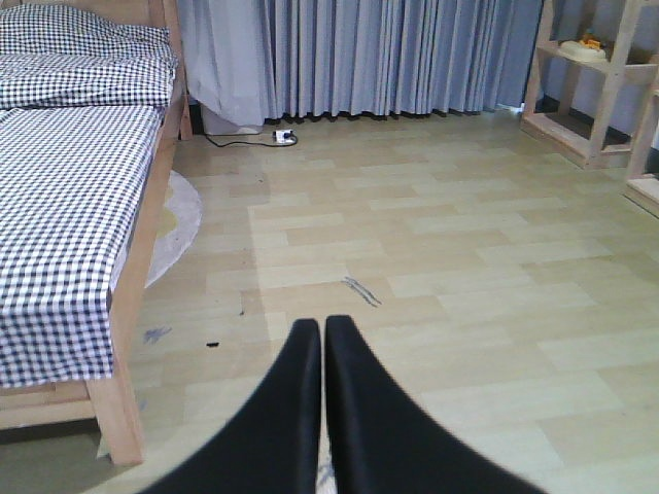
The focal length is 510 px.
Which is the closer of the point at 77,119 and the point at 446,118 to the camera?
the point at 77,119

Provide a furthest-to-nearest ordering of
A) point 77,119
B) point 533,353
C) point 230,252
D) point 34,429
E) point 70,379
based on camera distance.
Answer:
point 230,252 > point 77,119 > point 533,353 > point 34,429 > point 70,379

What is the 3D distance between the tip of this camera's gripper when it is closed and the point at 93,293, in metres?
0.875

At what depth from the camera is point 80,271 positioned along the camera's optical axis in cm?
91.9

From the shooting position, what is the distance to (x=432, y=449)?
6.8 cm

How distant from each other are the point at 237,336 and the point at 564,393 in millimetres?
878

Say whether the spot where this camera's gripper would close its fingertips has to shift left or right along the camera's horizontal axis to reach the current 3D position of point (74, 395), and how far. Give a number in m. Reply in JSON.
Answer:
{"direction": "left", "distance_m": 0.468}

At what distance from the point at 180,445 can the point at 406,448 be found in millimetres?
1222

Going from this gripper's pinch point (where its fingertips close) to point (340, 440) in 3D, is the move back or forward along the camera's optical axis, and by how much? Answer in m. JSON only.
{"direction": "back", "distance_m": 0.032}

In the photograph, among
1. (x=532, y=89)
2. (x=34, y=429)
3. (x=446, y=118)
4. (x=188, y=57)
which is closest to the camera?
(x=34, y=429)

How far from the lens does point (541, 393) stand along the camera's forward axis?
4.281ft

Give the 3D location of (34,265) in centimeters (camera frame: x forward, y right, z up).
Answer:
(93.4, -51.3, -7.1)

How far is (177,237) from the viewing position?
1.912 m

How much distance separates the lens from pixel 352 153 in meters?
2.708

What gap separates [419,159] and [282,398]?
2.656m

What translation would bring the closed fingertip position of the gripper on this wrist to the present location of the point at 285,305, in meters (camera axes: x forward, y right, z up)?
(1.472, -0.100, -0.218)

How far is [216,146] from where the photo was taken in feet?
9.096

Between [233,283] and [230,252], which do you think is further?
[230,252]

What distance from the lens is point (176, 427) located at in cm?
119.3

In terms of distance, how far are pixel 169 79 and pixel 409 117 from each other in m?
1.699

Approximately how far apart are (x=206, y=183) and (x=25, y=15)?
1063 mm

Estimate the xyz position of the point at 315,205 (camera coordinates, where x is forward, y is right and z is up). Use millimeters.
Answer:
(2182, -9, 88)

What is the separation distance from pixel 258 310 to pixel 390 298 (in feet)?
1.373

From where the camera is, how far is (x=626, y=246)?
75.42 inches

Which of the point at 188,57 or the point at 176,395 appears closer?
the point at 176,395

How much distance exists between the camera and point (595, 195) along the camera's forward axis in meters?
2.283

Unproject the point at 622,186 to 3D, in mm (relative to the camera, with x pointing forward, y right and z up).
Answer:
(2343, 1385, 178)
